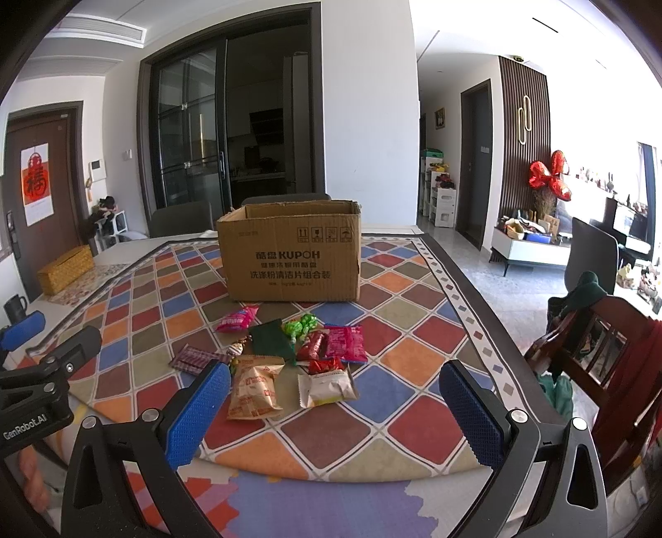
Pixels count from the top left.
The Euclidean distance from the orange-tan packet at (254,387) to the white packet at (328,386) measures 75 millimeters.
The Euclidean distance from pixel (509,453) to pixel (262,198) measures 1015 millimeters.
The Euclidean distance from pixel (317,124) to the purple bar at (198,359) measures 1498 millimeters.
